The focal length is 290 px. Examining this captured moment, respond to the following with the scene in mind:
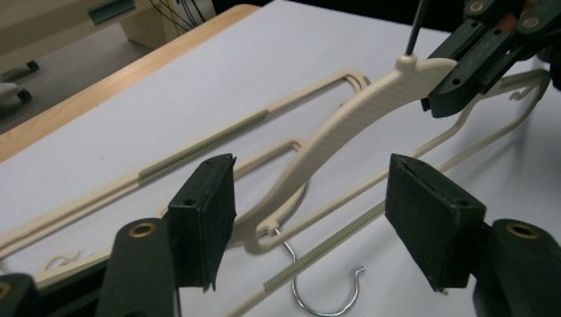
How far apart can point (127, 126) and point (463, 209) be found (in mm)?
359

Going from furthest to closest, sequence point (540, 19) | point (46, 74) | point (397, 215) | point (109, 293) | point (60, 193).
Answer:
1. point (46, 74)
2. point (60, 193)
3. point (540, 19)
4. point (397, 215)
5. point (109, 293)

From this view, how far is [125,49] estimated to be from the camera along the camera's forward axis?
5.870 feet

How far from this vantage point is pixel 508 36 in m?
0.123

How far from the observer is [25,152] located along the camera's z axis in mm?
322

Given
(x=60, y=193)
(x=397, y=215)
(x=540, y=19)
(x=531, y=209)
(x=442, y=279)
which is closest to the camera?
(x=442, y=279)

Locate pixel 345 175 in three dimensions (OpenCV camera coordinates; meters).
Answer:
(0.061, 0.015, 0.268)

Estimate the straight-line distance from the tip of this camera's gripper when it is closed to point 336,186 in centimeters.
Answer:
15.3

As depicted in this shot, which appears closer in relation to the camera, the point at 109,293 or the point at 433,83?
the point at 109,293

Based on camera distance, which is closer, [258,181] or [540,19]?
[540,19]

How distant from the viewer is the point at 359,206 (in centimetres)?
24.4

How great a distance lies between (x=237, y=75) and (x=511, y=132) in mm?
322

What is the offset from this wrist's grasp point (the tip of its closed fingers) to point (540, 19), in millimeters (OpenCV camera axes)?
(99, -66, 6)

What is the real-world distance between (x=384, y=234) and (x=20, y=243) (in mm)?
304

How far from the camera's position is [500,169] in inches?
10.12

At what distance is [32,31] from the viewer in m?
1.086

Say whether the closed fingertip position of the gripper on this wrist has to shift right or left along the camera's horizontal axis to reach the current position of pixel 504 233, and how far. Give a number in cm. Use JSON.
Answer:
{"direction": "right", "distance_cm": 3.9}

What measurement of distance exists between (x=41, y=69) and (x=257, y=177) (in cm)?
207.2

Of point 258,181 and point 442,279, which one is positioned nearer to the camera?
point 442,279

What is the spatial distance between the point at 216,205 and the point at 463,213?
2.44 inches

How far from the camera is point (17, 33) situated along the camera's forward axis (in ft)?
3.471

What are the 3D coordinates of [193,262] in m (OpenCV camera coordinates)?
(-0.022, 0.027, 0.073)

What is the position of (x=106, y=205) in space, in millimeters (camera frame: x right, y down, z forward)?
(-162, 44, 266)

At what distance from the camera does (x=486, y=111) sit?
1.012ft

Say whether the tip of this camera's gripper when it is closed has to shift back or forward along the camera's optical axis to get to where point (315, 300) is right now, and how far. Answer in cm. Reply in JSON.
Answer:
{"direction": "forward", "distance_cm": 8.5}

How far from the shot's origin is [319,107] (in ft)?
1.102

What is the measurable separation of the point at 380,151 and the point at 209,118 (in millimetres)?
195
